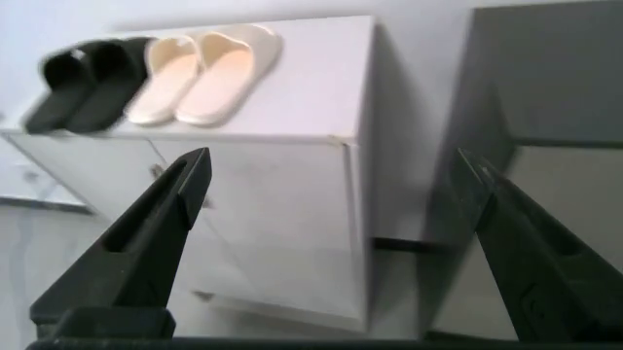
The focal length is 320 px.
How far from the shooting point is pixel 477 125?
408 mm

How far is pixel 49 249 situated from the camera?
1.126 metres

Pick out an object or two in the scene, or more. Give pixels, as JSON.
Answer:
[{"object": "cream slippers", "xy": [200, 63]}]

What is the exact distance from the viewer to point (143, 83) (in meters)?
0.438

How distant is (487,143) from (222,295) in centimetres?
84.3

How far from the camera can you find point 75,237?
1133 millimetres

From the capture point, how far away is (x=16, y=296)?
1.056 meters

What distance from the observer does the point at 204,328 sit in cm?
90.9

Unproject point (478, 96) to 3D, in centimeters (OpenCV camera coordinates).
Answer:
(21.6, -10.0, 40.6)

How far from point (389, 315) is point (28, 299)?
1167mm

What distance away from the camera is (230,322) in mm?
907

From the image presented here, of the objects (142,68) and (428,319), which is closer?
(142,68)

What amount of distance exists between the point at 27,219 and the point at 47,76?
3.517ft

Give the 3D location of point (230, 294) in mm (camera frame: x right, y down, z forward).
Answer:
(-234, 350, 920)

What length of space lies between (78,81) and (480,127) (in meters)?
0.566

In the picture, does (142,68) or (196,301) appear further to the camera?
(196,301)

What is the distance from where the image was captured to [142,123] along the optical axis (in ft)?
1.225
